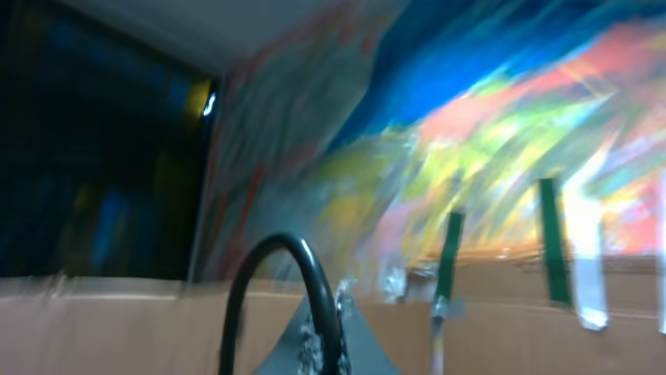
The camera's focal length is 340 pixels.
Query: What's the depth of the point at column 403, row 16 in this frame? (in feet)
Result: about 4 ft
Query: Could you estimate how far the point at column 128, row 142 is from the camera? (in feet)
Result: about 7 ft
Query: Determine whether the point at column 349, row 53 or the point at column 337, row 314 is closer to the camera.
Result: the point at column 337, row 314
Query: quick q: the point at column 46, row 332 under 2.8 ft from the cam? Return a boolean.
Result: true
Query: For this image, is the point at column 377, row 92 less than 2 ft away from the camera? Return a boolean.
Result: false
